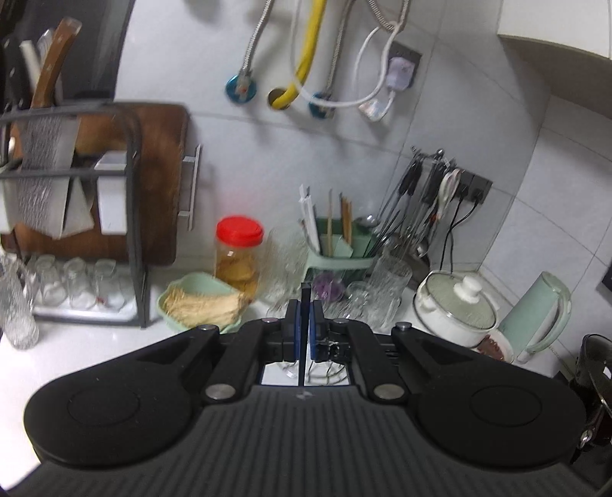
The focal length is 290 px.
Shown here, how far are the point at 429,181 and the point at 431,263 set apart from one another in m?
0.385

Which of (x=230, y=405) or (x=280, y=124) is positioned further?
(x=280, y=124)

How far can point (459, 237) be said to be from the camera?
86.4cm

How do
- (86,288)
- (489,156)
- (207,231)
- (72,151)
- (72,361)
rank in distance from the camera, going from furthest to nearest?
(489,156) > (207,231) > (86,288) > (72,361) > (72,151)

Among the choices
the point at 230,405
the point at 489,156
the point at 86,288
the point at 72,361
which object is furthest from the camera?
the point at 489,156

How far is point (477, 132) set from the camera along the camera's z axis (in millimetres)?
655

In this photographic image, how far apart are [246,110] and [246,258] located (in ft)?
0.898

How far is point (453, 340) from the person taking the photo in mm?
423

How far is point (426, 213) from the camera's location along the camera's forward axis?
610mm

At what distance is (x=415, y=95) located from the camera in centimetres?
55.1

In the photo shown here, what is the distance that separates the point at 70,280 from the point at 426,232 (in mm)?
760

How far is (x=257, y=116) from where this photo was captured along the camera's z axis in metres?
0.488

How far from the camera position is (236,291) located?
517 millimetres

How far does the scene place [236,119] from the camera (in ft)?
1.574

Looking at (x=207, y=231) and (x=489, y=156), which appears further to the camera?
(x=489, y=156)

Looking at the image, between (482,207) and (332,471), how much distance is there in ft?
3.260

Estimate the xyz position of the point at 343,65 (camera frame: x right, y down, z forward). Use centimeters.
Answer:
(7.4, -33.2, 46.6)

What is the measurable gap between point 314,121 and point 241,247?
0.279 m

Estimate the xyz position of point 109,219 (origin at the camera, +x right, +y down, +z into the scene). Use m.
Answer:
(-0.280, -0.030, 0.343)

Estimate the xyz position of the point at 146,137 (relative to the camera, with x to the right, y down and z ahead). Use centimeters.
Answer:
(-26.9, -17.6, 41.4)

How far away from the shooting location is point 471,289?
44.6cm

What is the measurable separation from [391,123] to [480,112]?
1.025 ft

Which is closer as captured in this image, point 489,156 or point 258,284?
point 258,284
